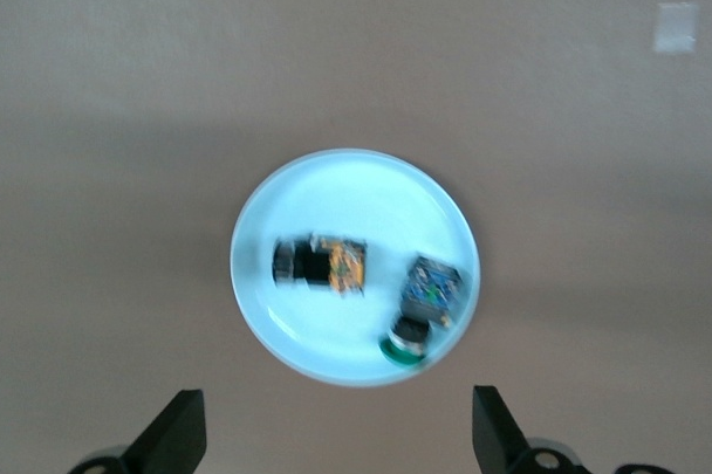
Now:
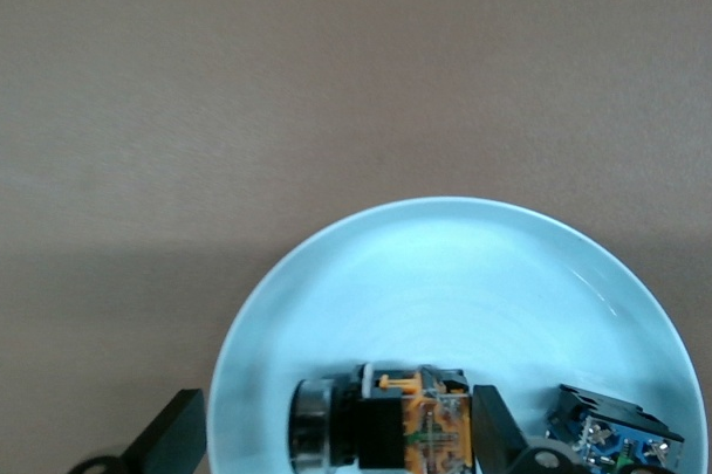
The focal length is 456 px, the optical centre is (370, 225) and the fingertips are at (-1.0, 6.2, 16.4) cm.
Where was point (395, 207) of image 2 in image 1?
[335, 153]
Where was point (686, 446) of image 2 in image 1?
[468, 287]
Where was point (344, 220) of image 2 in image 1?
[307, 157]
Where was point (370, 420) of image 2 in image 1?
[314, 261]
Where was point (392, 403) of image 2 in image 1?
[327, 255]
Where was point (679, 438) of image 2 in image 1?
[460, 281]
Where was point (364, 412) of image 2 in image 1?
[312, 258]
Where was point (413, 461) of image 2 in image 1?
[334, 282]
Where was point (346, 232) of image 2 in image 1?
[308, 163]
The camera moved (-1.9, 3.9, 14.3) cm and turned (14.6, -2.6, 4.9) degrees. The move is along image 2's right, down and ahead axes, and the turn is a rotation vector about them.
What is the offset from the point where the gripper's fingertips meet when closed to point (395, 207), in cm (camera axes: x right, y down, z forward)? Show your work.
Same point in image 1: (335, 153)
Lens distortion: small
Corrected for the turn = (335, 153) rotated by (-14.6, 2.6, -4.9) degrees = (355, 272)
Disparity in y = 272 - 207 = 65 px
Pixels from centre = 272 - 225 = 47 px
Depth = (focal length * move down - pixels from centre * move ahead) / disparity = (456 * 3.9 - 47 * 14.3) / 65 = (1778.4 - 672.1) / 65 = 1106.3 / 65 = 17.0 cm
Right of the camera = (x - centre x) * depth / focal length = (395 - 370) * 17.0 / 456 = 0.9 cm
Down from the camera = (y - centre y) * depth / focal length = (207 - 225) * 17.0 / 456 = -0.7 cm
From the fingertips = (right, down, depth) - fingertips = (0.9, -0.7, 17.0) - (-1.0, 6.2, 16.4) = (1.9, -6.9, 0.6) cm
Between the fingers? no
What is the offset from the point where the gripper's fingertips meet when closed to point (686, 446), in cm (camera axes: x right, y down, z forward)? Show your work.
Same point in image 1: (468, 287)
Lens distortion: small
Corrected for the turn = (468, 287) rotated by (-14.6, 2.6, -4.9) degrees = (508, 403)
Disparity in x = 508 - 686 = -178 px
Pixels from centre = 508 - 370 = 138 px
Depth = (focal length * move right - pixels from centre * move ahead) / disparity = (456 * (-1.9) - 138 * 14.3) / (-178) = (-866.4 - 1973.4) / (-178) = -2839.8 / (-178) = 16.0 cm
Right of the camera: about 11.3 cm
Down from the camera: about 7.9 cm
From the fingertips = (right, down, depth) - fingertips = (11.3, 7.9, 16.0) - (-1.0, 6.2, 16.4) = (12.3, 1.7, -0.4) cm
Between the fingers? no
